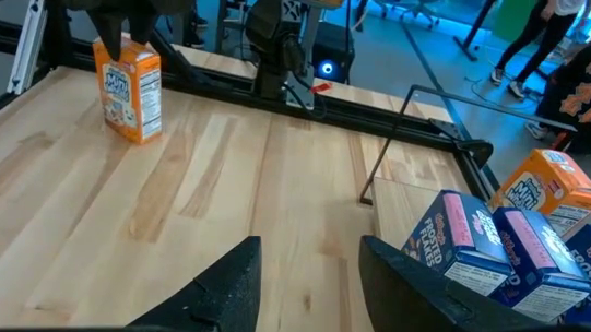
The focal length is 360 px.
The distance between the camera and the orange box at pixel (130,75) comes out to 17.3 inches.
The real-world length of the orange box at pixel (130,75) comes to approximately 5.5 inches.
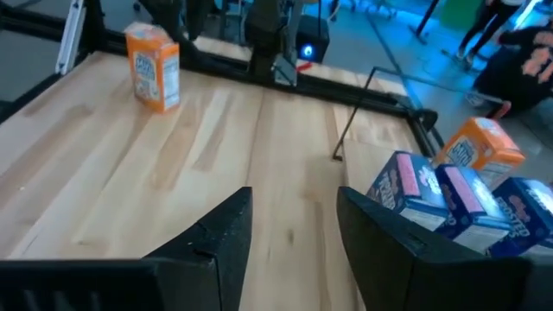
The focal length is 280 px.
The distance between the camera and the orange box at pixel (152,48) comes out to 17.2 inches.
